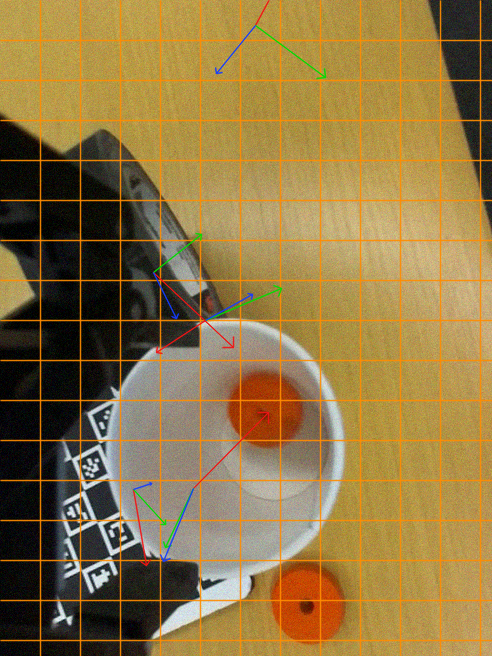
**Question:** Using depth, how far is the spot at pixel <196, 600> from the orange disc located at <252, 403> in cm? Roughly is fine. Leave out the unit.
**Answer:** 11

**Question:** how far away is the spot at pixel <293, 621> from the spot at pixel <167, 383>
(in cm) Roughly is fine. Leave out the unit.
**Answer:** 14

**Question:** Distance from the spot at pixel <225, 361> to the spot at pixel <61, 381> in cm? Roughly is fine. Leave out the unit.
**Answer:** 13

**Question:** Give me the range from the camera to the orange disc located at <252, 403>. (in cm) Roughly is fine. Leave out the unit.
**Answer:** 25

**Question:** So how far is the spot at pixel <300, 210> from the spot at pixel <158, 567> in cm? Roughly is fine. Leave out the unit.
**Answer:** 21

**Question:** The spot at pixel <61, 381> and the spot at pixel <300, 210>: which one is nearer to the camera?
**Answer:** spot at pixel <61, 381>

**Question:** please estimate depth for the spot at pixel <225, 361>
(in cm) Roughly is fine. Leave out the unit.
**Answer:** 21

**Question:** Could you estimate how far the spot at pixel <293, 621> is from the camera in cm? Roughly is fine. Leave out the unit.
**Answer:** 24

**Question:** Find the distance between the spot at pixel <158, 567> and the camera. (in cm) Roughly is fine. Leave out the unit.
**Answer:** 15

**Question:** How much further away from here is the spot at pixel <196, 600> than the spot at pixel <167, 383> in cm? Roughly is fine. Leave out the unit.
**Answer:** 6

